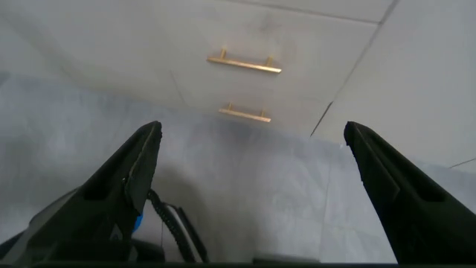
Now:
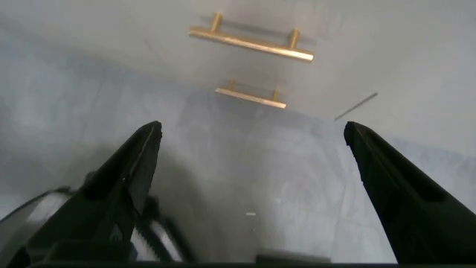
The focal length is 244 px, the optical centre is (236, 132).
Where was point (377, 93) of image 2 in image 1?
[332, 102]
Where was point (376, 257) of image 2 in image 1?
[359, 257]
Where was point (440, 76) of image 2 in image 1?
[363, 84]
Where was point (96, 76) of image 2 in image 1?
[120, 110]
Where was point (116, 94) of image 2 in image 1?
[135, 124]
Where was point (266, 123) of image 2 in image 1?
[258, 144]
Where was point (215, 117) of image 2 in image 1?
[216, 141]
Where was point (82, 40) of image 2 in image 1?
[122, 75]
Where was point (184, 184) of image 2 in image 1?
[189, 196]
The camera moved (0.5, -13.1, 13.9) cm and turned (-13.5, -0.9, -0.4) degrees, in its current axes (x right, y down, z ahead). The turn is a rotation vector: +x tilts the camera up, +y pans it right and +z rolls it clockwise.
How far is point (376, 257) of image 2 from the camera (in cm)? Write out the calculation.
Match in image 1: (359, 257)
Lens distortion: small
With the camera's turn undone = (359, 257) rotated by (13.5, 0.9, 0.4) degrees = (353, 193)
Shift in y = 193 − 257 = -64 px
Pixels from centre = 193 − 132 = 61 px
Depth = (focal length × move down − pixels from centre × move ahead) ÷ shift = (244 × (-13.1) − 61 × 13.9) ÷ (-64) = (-3196.4 − 847.9) ÷ (-64) = -4044.3 ÷ (-64) = 63.2 cm
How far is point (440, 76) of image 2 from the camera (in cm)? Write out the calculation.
Match in image 1: (363, 84)
Lens distortion: small
With the camera's turn undone = (363, 84) rotated by (13.5, 0.9, 0.4) degrees = (379, 20)
Shift in x = 379 − 440 = -61 px
Pixels from centre = 379 − 236 = 143 px
Depth = (focal length × move right − pixels from centre × move ahead) ÷ shift = (244 × 0.5 − 143 × 13.9) ÷ (-61) = (122 − 1987.7) ÷ (-61) = -1865.7 ÷ (-61) = 30.6 cm
